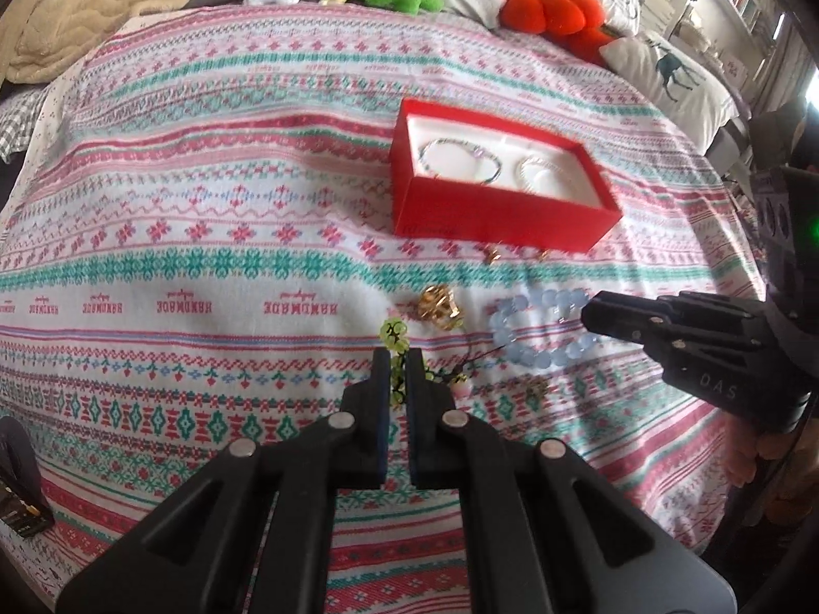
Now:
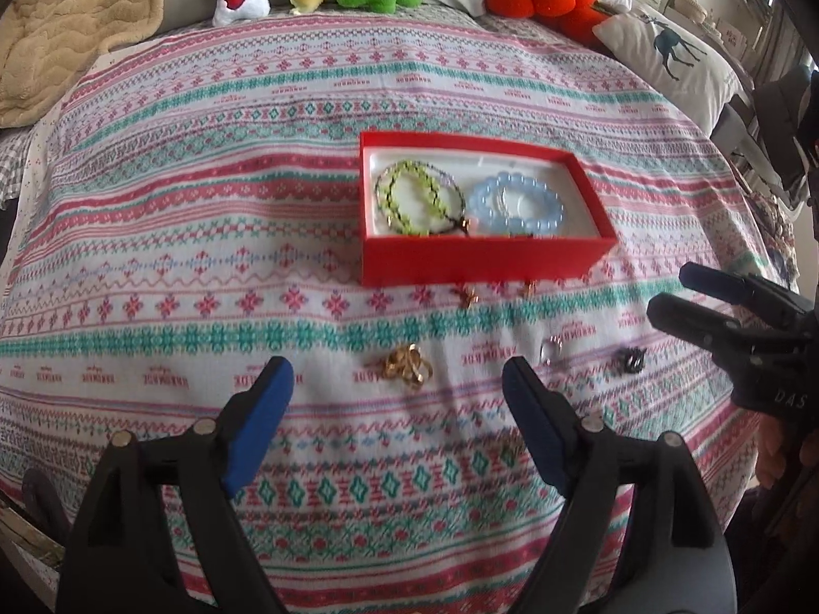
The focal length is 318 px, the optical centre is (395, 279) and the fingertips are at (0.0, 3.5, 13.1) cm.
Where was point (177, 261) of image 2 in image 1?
[211, 193]
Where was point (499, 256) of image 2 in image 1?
[523, 215]
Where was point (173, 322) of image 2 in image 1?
[204, 246]
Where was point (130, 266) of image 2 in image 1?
[160, 194]
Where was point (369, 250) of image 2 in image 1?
[412, 190]
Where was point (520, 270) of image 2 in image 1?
[536, 236]
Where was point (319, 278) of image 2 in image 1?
[354, 222]
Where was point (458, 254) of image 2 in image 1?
[489, 207]
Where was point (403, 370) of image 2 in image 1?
[432, 312]
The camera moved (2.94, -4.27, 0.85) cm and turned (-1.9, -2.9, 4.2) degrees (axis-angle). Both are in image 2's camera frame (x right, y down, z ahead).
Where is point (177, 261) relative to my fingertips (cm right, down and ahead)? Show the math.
In image 1: (211, 193)
Lens distortion: too large to triangulate
Depth by eye ~ 17.7 cm
Right of the camera ~ -14.7 cm
Down from the camera ~ -1.2 cm
From the fingertips = (right, down, depth) - fingertips = (-14.7, -1.2, 17.7) - (0.0, 3.5, 13.1) = (-14.7, -4.7, 4.6) cm
Between the fingers? no
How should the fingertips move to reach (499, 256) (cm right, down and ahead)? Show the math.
In image 1: (523, 215)
Lens distortion: too large to triangulate
Depth by eye ~ 18.7 cm
Right of the camera ~ 6.3 cm
Down from the camera ~ -1.4 cm
From the fingertips = (right, down, depth) - fingertips = (6.3, -1.4, 18.7) - (0.0, 3.5, 13.1) = (6.3, -4.9, 5.6) cm
Between the fingers? no
